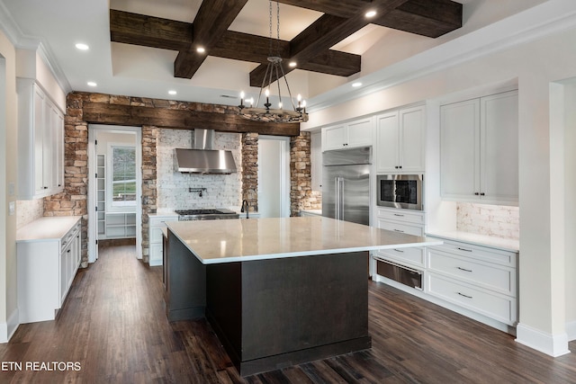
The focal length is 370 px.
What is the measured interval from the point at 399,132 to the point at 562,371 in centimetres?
297

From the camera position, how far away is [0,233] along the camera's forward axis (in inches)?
125

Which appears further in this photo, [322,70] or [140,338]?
[322,70]

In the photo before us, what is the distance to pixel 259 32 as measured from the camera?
4.33 meters

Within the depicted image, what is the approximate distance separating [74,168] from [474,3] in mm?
5604

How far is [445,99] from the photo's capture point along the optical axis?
422 centimetres

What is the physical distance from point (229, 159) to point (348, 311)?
4.17 m

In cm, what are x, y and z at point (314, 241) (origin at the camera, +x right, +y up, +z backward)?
(21, -38, -284)

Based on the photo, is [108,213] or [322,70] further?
[108,213]

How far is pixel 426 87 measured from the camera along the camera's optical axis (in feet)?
14.0

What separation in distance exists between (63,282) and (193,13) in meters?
3.19

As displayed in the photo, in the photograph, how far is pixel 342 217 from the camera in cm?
578

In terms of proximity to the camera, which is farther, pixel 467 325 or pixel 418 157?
pixel 418 157

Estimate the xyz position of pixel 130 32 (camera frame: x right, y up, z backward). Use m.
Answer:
(-1.52, 1.53, -3.54)

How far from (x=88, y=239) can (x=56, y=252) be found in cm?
245

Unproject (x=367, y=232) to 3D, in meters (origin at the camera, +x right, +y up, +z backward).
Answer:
(0.72, -0.37, -3.34)

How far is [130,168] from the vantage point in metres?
8.62

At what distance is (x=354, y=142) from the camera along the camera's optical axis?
5609 mm

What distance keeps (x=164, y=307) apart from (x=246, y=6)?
3.32 meters

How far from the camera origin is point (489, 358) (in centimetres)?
294

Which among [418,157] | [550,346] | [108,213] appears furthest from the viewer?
[108,213]

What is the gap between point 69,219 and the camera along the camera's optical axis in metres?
5.02

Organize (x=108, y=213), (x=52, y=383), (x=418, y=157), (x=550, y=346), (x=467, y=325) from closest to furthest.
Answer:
(x=52, y=383)
(x=550, y=346)
(x=467, y=325)
(x=418, y=157)
(x=108, y=213)
